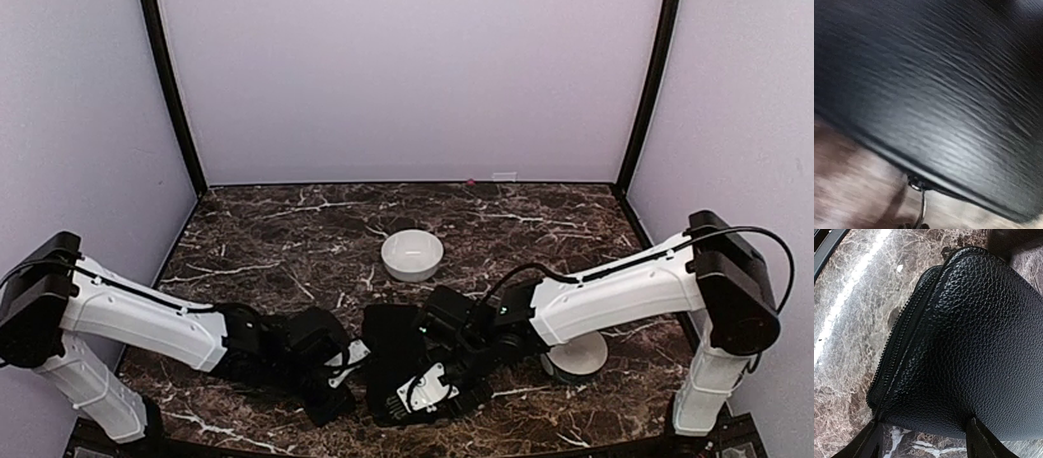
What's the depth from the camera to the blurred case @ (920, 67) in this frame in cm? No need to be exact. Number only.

7

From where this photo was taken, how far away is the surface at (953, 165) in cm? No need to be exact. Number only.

7

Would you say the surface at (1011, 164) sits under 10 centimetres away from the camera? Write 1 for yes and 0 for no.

1

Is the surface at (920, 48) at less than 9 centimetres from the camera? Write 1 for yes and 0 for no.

1

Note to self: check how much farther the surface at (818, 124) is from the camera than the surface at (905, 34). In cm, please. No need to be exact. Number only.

2

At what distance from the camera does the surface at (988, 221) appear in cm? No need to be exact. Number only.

11

